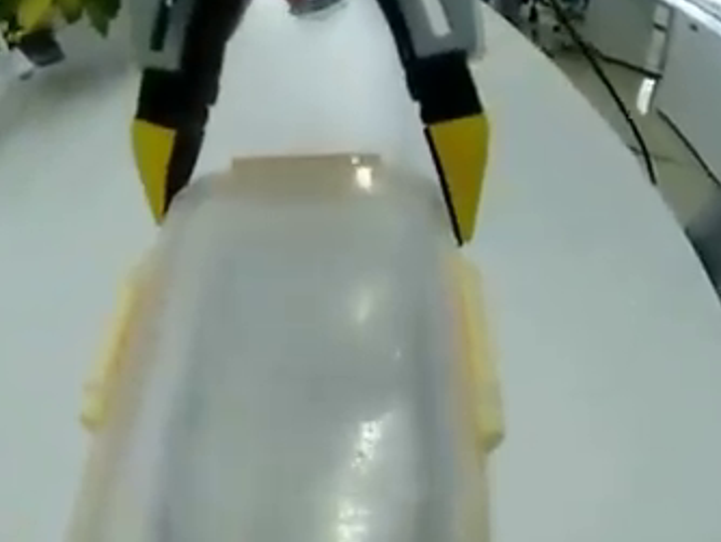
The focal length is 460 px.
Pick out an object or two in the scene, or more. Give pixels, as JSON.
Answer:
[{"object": "clear plastic food container", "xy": [286, 404]}]

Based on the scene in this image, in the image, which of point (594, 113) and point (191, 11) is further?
point (594, 113)

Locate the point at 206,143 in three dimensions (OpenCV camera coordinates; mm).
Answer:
(-117, -106, 341)

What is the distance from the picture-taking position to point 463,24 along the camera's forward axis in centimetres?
13.6

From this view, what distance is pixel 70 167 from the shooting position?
1.122 feet

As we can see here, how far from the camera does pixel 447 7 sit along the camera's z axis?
0.14m

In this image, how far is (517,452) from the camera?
6.91 inches

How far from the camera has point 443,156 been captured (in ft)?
0.51

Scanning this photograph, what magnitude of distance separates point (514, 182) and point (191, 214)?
0.22 meters

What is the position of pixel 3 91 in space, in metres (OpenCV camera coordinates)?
(-0.593, -0.370, 0.583)

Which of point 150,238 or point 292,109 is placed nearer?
point 150,238

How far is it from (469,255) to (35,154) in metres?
0.42

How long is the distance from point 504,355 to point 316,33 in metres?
0.49

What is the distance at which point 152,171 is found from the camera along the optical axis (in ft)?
0.55

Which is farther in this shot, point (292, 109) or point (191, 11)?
point (292, 109)

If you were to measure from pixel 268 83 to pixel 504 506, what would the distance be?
0.41 meters

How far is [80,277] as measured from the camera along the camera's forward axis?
0.24 meters

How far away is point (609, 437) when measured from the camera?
7.09 inches
